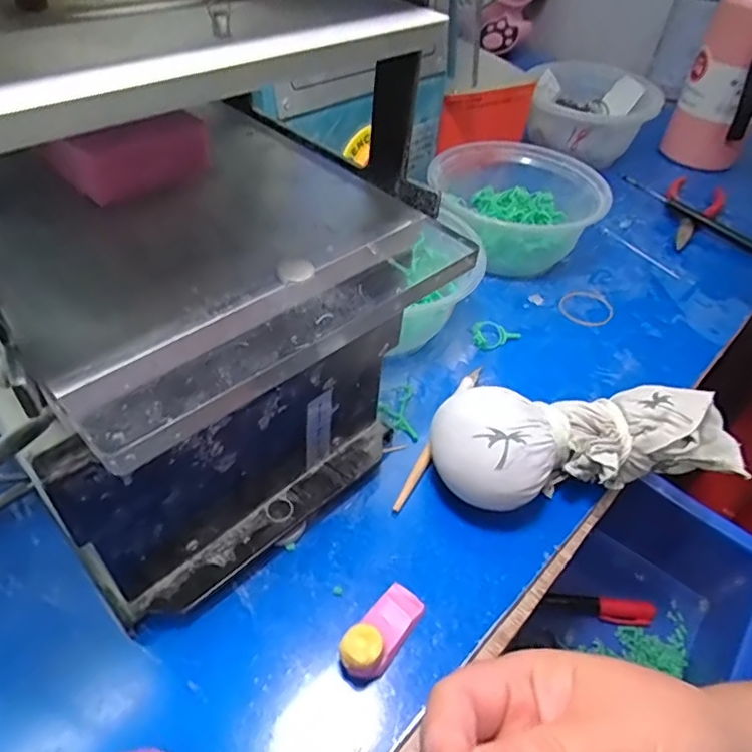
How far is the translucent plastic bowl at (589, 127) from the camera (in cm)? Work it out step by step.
Opposite edges: (530, 111), (660, 111)
Real size ≈ 13.7 cm
Size in the image = 660 − 530 = 130 px
Focal length ≈ 570 px
Distance = focal length × real size / size in the image = 570 × 13.7 / 130 = 60.1 cm
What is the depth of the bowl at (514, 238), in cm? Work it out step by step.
Opposite edges: (429, 186), (610, 187)
Real size ≈ 14.5 cm
Size in the image = √((610 − 429)² + (187 − 186)²) = 181 px
Distance = focal length × real size / size in the image = 570 × 14.5 / 181 = 45.7 cm
